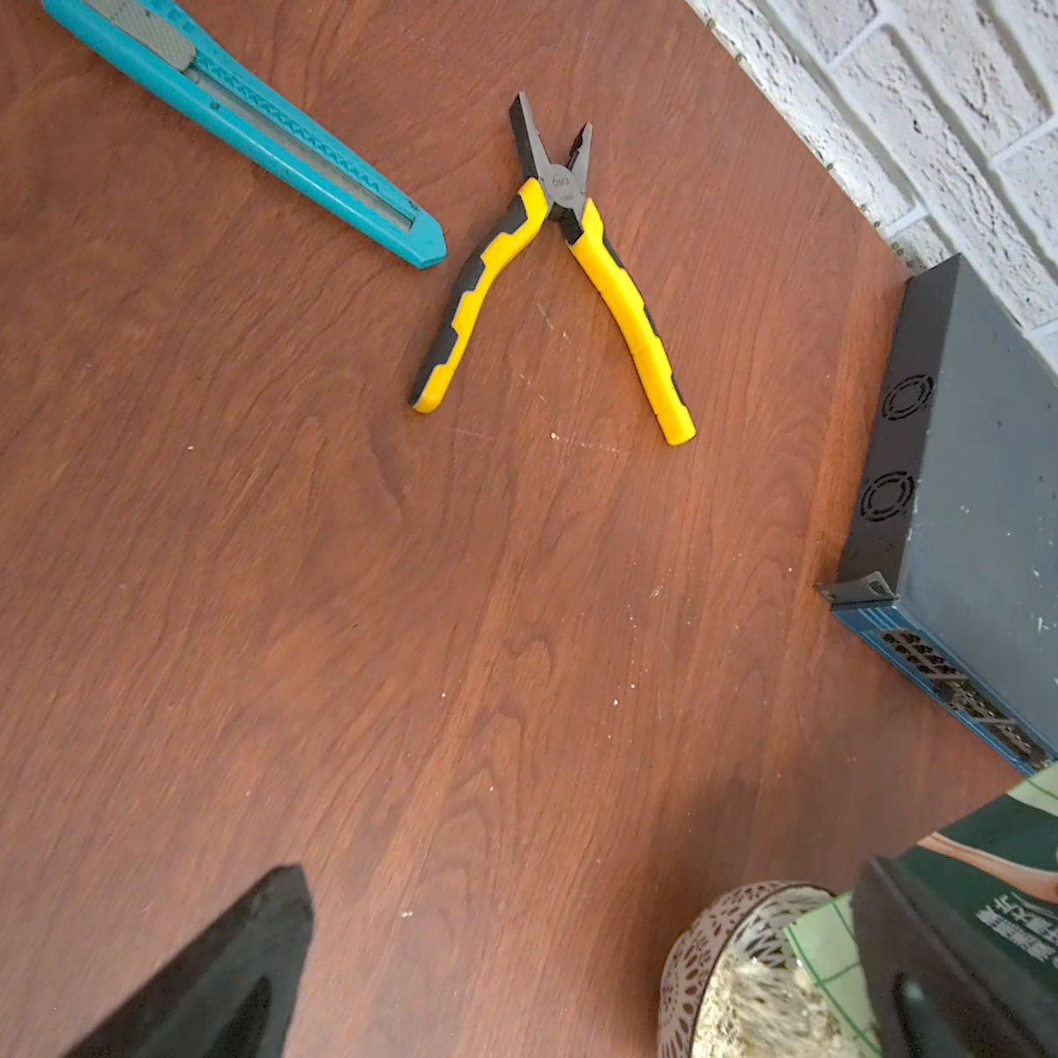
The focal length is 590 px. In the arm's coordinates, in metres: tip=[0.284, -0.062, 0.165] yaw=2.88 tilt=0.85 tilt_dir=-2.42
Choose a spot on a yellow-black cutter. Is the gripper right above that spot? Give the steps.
Yellow-black cutter: at (555, 185)
Where the gripper would land: (369, 764)
Offset right in the image ≈ 0.066 m
Offset up in the image ≈ 0.249 m
Image right, in the arm's axes = (cos(yaw), sin(yaw)) = (cos(2.88), sin(2.88)) = (-0.966, 0.259)
Image up, in the arm's axes = (-sin(yaw), cos(yaw)) = (-0.259, -0.966)
Move = offset right * image right + offset up * image up = 0.066 * (-0.966, 0.259) + 0.249 * (-0.259, -0.966) = (-0.128, -0.223) m
Goal = tip + move = (0.284, -0.062) + (-0.128, -0.223) = (0.156, -0.285) m
Distance to move = sqrt((-0.128)^2 + (-0.223)^2) = 0.257 m
Lined up (within 0.02 m)? 0.257 >= 0.02, so no
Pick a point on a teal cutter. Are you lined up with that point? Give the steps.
Teal cutter: at (144, 38)
Where the gripper would land: (369, 764)
Offset right in the image ≈ -0.095 m
Offset up in the image ≈ 0.233 m
Image right, in the arm's axes = (cos(yaw), sin(yaw)) = (cos(2.88), sin(2.88)) = (-0.966, 0.259)
Image up, in the arm's axes = (-sin(yaw), cos(yaw)) = (-0.259, -0.966)
Move = offset right * image right + offset up * image up = -0.095 * (-0.966, 0.259) + 0.233 * (-0.259, -0.966) = (0.031, -0.250) m
Goal = tip + move = (0.284, -0.062) + (0.031, -0.250) = (0.315, -0.312) m
Distance to move = sqrt(0.031^2 + (-0.250)^2) = 0.252 m
Lined up (within 0.02 m)? 0.252 >= 0.02, so no
